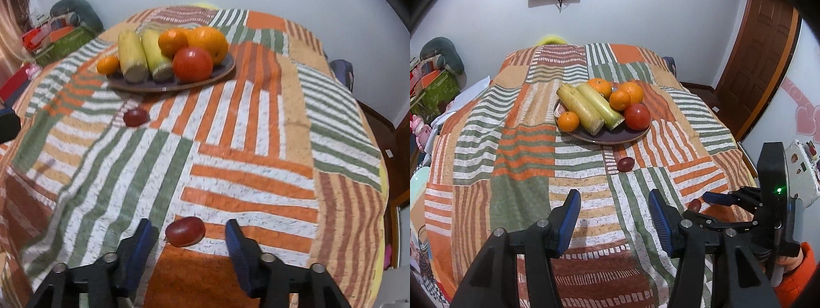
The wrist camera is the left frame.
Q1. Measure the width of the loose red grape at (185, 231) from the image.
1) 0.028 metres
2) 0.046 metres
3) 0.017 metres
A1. 1

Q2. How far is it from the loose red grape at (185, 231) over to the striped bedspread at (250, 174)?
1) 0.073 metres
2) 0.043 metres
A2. 1

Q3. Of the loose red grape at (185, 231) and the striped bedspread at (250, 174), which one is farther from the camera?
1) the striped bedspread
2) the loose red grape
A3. 1

